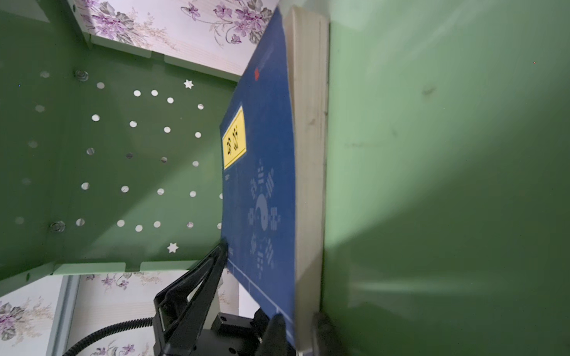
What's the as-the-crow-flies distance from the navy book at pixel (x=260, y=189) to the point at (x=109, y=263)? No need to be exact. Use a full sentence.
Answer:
The point at (x=109, y=263) lies at a distance from the navy book at pixel (x=260, y=189) of about 0.18 m.
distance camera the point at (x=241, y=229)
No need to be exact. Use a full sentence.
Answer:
In this image, the depth of the point at (x=241, y=229) is roughly 0.19 m.
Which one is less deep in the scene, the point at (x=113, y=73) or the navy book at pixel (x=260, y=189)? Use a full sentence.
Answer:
Comparing the point at (x=113, y=73) and the navy book at pixel (x=260, y=189), the smaller distance from the camera belongs to the navy book at pixel (x=260, y=189).
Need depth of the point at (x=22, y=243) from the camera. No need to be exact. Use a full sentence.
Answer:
The distance between the lens and the point at (x=22, y=243) is 0.20 m.
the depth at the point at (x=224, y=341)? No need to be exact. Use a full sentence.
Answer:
The point at (x=224, y=341) is at a depth of 0.25 m.
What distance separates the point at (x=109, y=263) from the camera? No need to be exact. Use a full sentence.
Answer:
The distance from the camera to the point at (x=109, y=263) comes out to 0.24 m.
